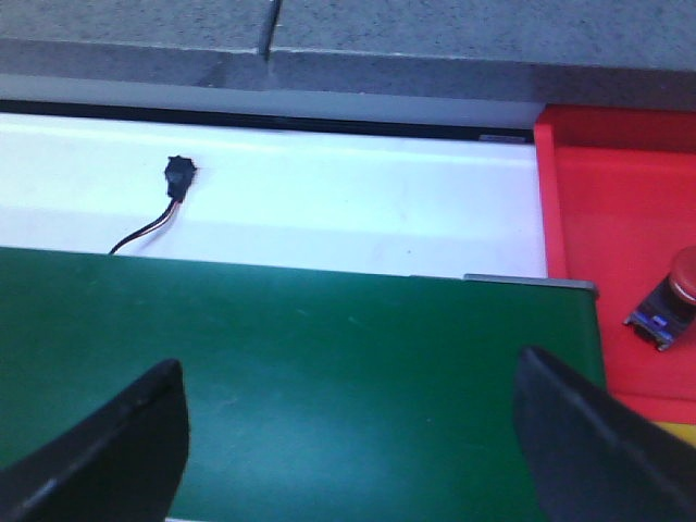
Input: how far is the red tray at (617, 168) away from the gripper tips
Reply in plain English.
Output: Distance from the claw tips to the red tray is estimated at 408 mm.
Input: Straight-line distance, gripper fingertips to the red button? Reply in plain English.
Output: Right now, the red button is 274 mm from the gripper tips.
